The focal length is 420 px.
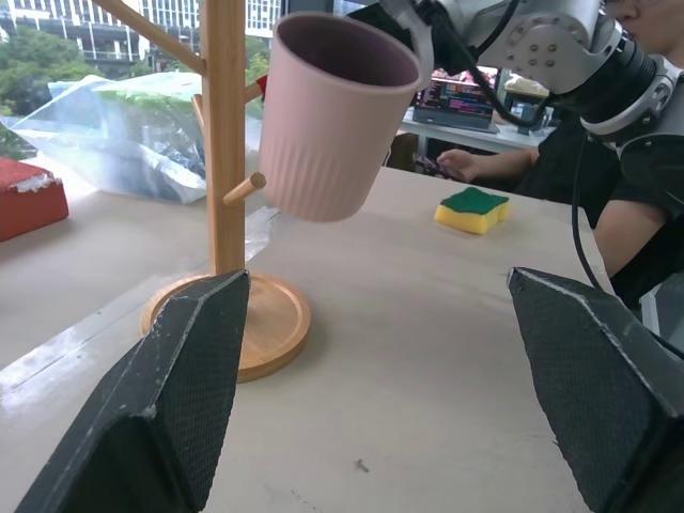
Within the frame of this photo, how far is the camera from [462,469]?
0.23 metres

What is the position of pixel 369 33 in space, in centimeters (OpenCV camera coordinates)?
(1.4, -12.3, 22.8)

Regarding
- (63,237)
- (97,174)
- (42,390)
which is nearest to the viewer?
(42,390)

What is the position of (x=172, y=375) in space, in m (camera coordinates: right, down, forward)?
(-0.025, 0.017, 0.061)

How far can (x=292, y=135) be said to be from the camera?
213 millimetres

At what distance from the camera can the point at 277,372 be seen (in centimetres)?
28.3

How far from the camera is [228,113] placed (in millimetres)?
233

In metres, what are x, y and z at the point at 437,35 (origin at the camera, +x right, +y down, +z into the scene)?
(0.056, -0.135, 0.253)

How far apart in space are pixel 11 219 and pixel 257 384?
31.1cm

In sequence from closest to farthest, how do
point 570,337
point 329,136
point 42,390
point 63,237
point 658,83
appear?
1. point 570,337
2. point 329,136
3. point 42,390
4. point 658,83
5. point 63,237

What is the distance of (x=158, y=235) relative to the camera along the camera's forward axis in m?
0.44

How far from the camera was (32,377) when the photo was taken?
0.26 m

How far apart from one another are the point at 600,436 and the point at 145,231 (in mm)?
465

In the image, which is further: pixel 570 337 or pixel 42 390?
pixel 42 390

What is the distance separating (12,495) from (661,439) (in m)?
0.26

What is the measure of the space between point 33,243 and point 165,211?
13.8 cm

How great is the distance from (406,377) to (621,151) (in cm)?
24.1

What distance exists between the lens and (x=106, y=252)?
1.313 ft

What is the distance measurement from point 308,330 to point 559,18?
265 millimetres

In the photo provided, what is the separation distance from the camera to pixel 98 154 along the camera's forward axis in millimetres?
485

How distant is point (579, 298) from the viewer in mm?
76

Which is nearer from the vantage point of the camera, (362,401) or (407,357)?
(362,401)

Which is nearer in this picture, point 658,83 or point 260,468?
point 260,468
